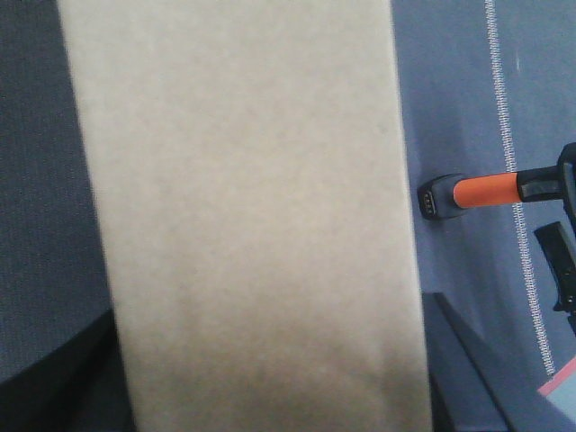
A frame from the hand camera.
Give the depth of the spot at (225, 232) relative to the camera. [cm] roughly 7.1 cm
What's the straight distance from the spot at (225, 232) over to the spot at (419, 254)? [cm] roughly 38.5 cm
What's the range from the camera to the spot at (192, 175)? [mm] roughly 70 mm
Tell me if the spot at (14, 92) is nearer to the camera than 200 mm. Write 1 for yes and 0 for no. 0
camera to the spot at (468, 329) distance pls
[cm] roughly 8.2 cm
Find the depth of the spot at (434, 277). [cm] roughly 50.8 cm
